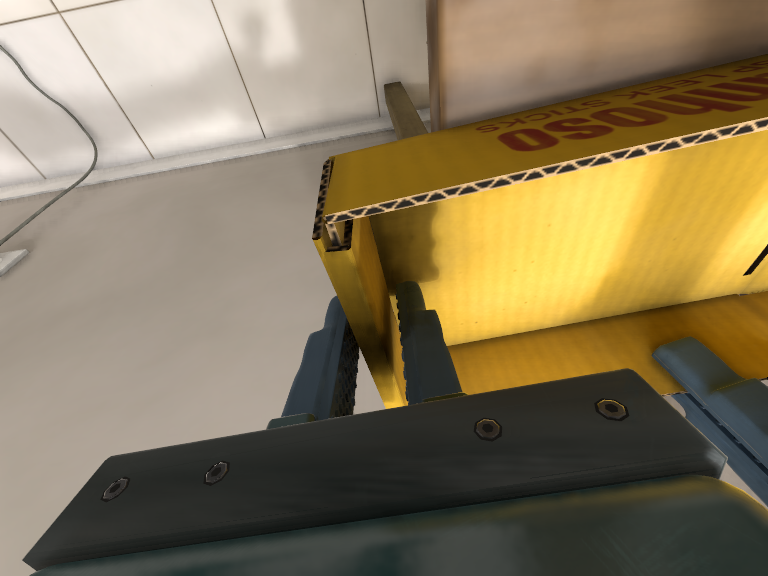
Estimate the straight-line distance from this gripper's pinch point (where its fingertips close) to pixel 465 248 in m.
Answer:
0.05

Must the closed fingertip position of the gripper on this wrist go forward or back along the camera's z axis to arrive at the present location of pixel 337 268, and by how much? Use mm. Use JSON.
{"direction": "back", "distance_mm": 66}

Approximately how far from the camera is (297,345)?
0.33 m

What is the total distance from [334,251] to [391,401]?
82mm

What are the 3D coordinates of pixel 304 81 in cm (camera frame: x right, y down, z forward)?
(-18.5, -48.2, 74.4)

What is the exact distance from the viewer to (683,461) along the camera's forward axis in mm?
44

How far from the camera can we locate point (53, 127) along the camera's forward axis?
30.19 inches

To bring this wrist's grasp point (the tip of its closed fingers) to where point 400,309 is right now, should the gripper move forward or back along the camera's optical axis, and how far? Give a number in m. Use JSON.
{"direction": "back", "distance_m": 0.028}

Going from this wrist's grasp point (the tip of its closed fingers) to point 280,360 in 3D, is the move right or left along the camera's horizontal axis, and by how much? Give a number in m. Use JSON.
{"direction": "left", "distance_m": 0.100}

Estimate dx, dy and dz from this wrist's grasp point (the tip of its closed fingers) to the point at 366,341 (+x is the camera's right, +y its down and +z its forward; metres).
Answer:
(-0.003, 0.010, -0.043)

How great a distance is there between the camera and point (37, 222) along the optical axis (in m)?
0.66

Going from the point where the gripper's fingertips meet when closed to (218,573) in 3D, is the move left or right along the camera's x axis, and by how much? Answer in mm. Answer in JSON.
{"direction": "left", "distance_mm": 20}

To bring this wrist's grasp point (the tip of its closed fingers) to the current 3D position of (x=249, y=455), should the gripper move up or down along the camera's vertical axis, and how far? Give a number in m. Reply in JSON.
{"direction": "down", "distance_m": 0.024}

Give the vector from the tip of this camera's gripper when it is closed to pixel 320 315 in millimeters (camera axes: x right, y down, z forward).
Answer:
(-67, 22, 201)

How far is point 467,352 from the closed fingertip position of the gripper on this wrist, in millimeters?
80

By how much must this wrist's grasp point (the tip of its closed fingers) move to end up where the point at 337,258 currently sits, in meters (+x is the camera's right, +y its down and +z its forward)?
(-0.009, -0.016, -0.069)

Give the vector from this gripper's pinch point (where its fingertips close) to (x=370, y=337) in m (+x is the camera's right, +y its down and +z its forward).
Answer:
(-0.002, 0.008, -0.045)

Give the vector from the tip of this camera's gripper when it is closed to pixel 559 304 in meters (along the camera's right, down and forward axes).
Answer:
(0.106, 0.001, 0.034)
